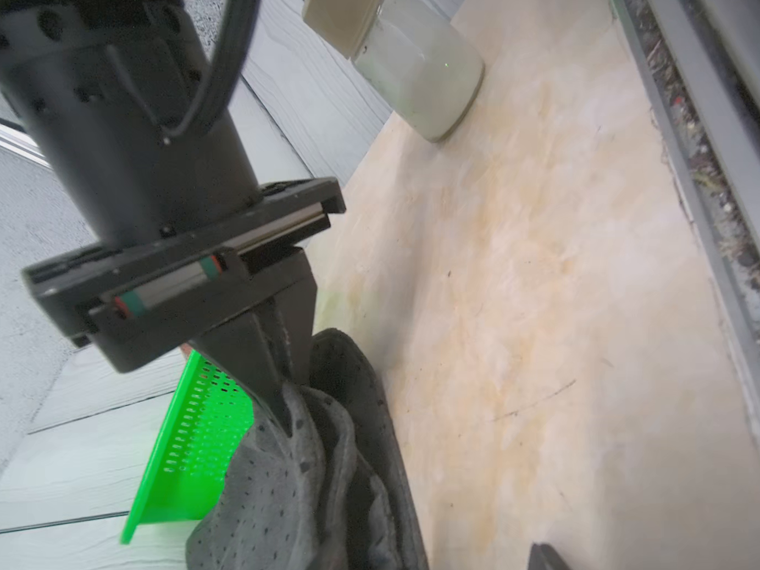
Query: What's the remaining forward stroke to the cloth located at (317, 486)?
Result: 4.4 centimetres.
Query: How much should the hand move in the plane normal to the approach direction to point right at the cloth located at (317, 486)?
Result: Left: 4.2 centimetres, then down: 2.9 centimetres.
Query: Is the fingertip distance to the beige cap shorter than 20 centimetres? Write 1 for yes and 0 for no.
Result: 0
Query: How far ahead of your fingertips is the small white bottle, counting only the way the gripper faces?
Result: 23.0 centimetres.
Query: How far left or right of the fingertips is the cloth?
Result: Left: 4.2 centimetres.
